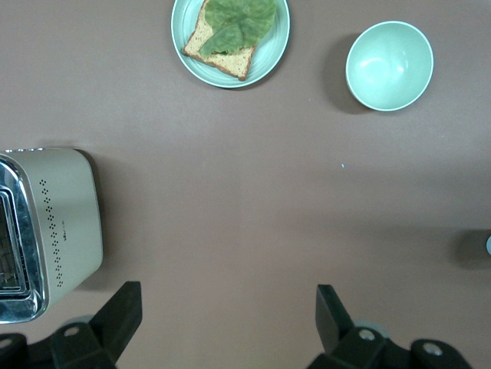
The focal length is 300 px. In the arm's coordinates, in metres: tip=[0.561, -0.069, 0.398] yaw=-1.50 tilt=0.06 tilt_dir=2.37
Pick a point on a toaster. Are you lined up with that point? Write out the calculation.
Toaster: at (50, 221)
Spot straight below the gripper: (252, 192)
Offset right in the picture ≈ -0.296 m
Offset up in the picture ≈ -0.016 m
Picture right, in the arm's axes = (cos(yaw), sin(yaw)) = (cos(-1.50), sin(-1.50)) = (0.071, -0.997)
Picture up, in the arm's axes = (-sin(yaw), cos(yaw)) = (0.997, 0.071)
Move = offset right × picture right + offset up × picture up = -0.296 × (0.071, -0.997) + (-0.016) × (0.997, 0.071) = (-0.037, 0.294) m
Target = tip + move = (0.561, -0.069) + (-0.037, 0.294) = (0.524, 0.225) m
Length of the move = √((-0.037)² + 0.294²) = 0.296 m
Lined up (within 0.02 m)? 0.296 ≥ 0.02, so no
